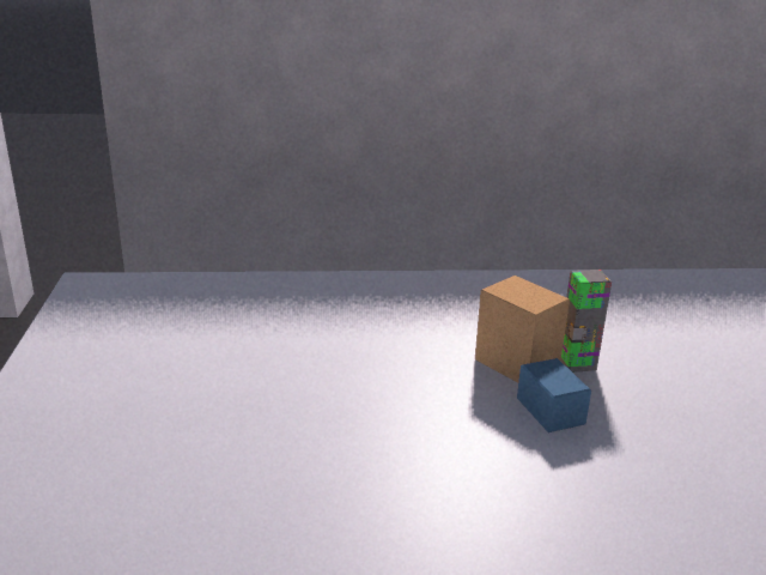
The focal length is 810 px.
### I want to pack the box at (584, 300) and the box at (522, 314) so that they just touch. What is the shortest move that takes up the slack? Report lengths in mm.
5 mm.

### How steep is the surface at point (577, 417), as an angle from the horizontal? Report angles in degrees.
90°.

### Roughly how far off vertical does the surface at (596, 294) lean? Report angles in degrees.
0°.

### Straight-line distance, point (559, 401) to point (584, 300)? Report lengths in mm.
109 mm.

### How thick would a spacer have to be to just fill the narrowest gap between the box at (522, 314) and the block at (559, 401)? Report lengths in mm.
13 mm.

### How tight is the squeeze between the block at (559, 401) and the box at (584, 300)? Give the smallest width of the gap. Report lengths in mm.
38 mm.

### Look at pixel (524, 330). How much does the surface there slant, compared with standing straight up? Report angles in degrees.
0°.

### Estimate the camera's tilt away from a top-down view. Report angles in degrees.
63°.

